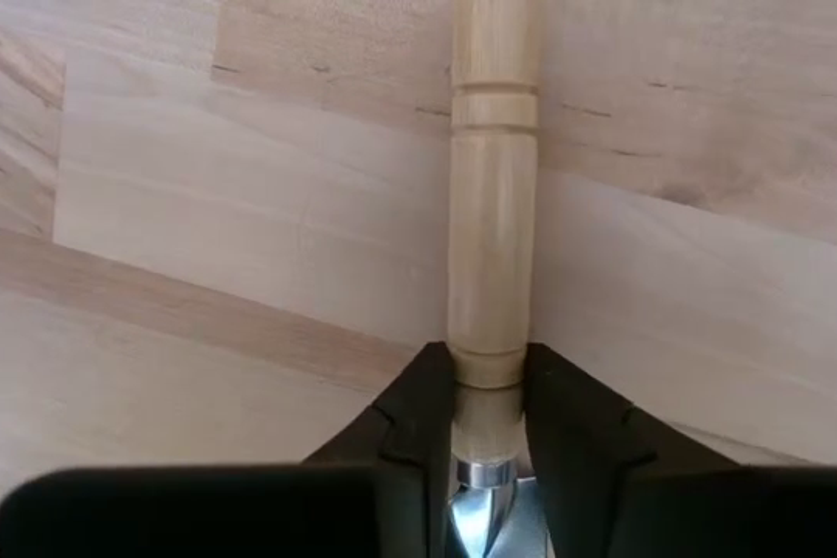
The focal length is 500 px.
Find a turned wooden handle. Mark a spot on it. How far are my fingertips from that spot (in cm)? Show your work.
Where the fingertips would meet: pixel (489, 371), depth: about 11.0 cm
Turned wooden handle: pixel (495, 31), depth: about 8.6 cm
Forward = object depth - fingertip depth = 8.6 - 11.0 = -2.4 cm
Right of the fingertips: about -0.1 cm
Down from the fingertips: about -6.3 cm
Total distance = sqrt(forward^2 + right^2 + down^2) = sqrt((-2.4)^2 + (-0.1)^2 + (-6.3)^2) = 6.7 cm
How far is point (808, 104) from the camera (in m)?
0.096
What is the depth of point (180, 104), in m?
0.111
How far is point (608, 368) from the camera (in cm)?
11.1
